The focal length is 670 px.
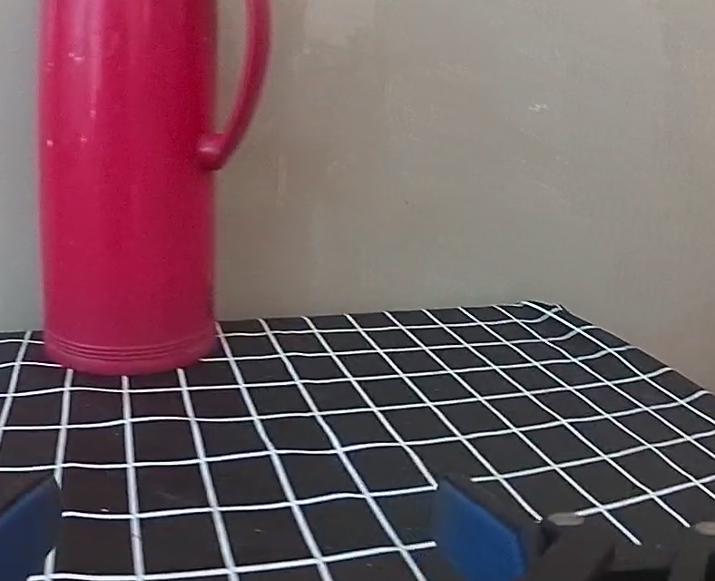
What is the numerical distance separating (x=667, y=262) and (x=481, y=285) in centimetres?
26.4

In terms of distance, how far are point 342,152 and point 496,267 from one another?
19.4 centimetres

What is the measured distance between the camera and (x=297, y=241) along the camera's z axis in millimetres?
579

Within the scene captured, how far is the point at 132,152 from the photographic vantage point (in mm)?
406

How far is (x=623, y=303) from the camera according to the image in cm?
73.0

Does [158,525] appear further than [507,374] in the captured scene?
No

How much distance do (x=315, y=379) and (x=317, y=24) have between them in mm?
296

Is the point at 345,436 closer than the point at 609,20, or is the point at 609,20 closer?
the point at 345,436

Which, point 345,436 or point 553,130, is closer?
point 345,436

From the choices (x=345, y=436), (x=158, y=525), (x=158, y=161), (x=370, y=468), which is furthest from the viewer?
(x=158, y=161)

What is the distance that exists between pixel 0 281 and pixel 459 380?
37.2 centimetres

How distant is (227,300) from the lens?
570 mm

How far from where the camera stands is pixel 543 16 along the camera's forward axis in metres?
0.61

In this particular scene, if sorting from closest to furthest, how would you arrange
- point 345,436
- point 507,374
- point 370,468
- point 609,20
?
point 370,468 → point 345,436 → point 507,374 → point 609,20

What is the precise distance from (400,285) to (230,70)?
0.25m

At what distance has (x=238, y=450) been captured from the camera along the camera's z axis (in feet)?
1.16

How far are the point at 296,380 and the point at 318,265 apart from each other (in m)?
0.17

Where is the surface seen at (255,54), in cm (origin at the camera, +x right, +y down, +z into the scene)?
(-6.1, -15.0, 40.7)

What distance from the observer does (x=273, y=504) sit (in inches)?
12.14

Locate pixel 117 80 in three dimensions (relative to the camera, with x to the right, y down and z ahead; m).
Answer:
(-0.147, -0.134, 0.392)

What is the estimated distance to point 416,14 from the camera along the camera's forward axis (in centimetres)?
56.5

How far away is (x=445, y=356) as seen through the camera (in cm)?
51.5

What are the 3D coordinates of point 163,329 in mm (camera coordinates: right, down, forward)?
(-130, 26, 440)
